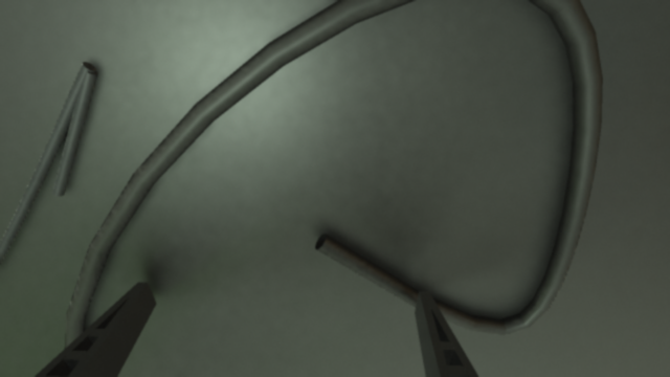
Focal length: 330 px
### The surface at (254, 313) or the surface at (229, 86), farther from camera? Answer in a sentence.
From the camera's viewpoint, the farther of the surface at (254, 313) and the surface at (229, 86) is the surface at (254, 313).

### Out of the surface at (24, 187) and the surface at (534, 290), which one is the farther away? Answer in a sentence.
Out of the surface at (24, 187) and the surface at (534, 290), the one further from the camera is the surface at (534, 290).

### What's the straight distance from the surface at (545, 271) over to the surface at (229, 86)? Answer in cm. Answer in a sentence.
The actual distance between the surface at (545, 271) and the surface at (229, 86) is close to 14.0cm.

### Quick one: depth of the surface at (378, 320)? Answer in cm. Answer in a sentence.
The estimated depth of the surface at (378, 320) from the camera is 15.5cm.

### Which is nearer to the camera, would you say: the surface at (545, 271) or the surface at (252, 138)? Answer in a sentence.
Between the surface at (545, 271) and the surface at (252, 138), the one that comes first in depth is the surface at (252, 138).

